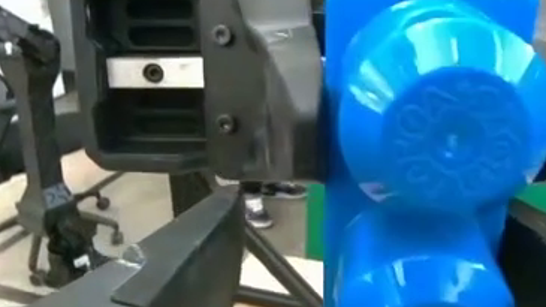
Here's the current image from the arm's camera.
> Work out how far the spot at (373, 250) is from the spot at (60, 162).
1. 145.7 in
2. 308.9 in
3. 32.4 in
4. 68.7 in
3
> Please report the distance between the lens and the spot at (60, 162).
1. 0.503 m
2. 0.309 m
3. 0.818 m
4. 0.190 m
3
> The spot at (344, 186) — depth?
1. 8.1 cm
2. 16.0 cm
1
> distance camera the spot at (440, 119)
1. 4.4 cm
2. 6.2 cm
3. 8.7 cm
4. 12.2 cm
2
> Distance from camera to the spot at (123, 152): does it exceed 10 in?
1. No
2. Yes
1
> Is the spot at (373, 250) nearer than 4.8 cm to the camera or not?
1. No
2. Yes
1
